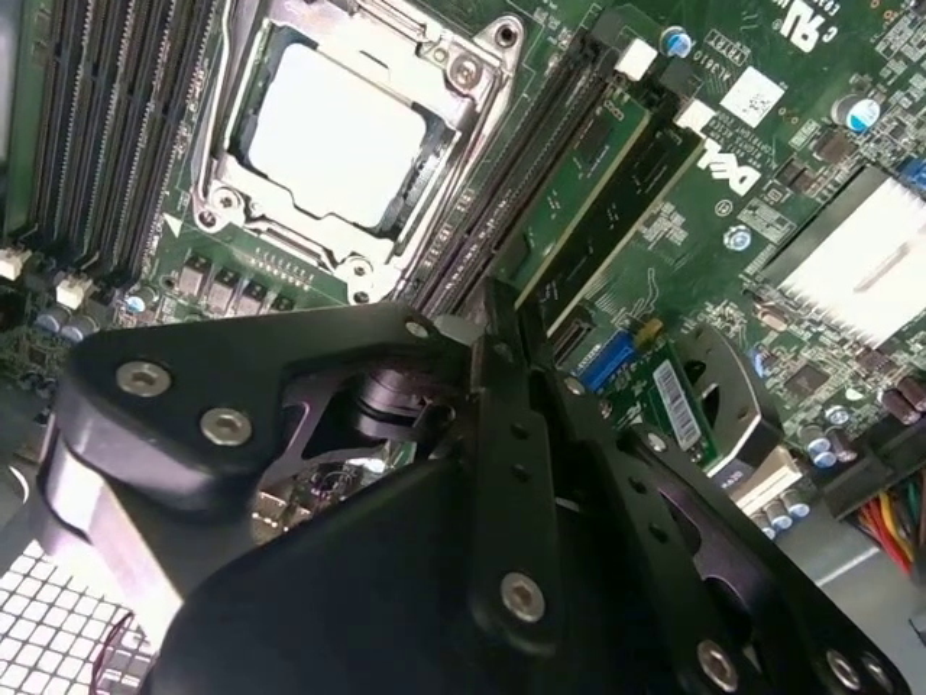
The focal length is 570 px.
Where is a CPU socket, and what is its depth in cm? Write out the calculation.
Location: (358, 109)
Endpoints: (208, 114), (470, 166)
Apparent span = sqrt((470 - 208)^2 + (166 - 114)^2) = 267 px
Actual span: about 7.8 cm
Depth = focal length * actual span / apparent span = 570 * 7.8 / 267 = 16.7 cm
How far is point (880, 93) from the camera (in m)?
0.15
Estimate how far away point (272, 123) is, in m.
0.16
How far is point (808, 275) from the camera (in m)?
0.17
